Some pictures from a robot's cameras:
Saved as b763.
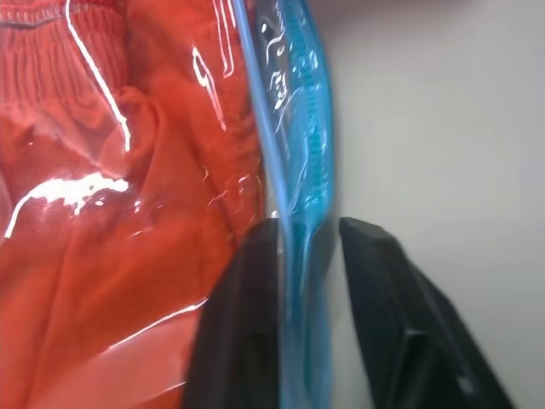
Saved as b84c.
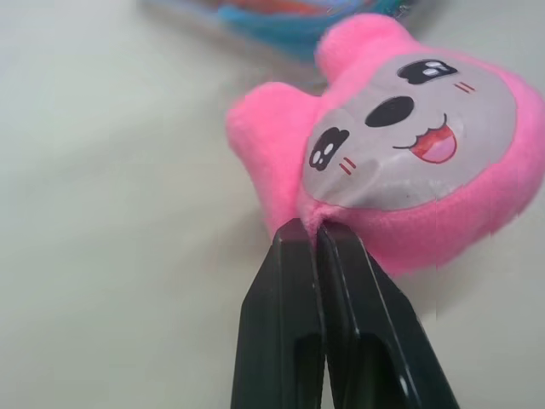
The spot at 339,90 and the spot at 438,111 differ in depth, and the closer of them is the spot at 438,111.
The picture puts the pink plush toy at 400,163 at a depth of 8.4 cm.
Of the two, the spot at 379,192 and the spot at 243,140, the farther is the spot at 243,140.
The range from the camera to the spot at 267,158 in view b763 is 10.6 cm.
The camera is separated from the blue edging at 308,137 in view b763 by 10.5 cm.
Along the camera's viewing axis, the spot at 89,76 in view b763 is 11.7 cm out.
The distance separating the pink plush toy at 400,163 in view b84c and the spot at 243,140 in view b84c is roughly 6.0 cm.
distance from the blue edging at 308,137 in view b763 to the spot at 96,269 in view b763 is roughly 7.7 cm
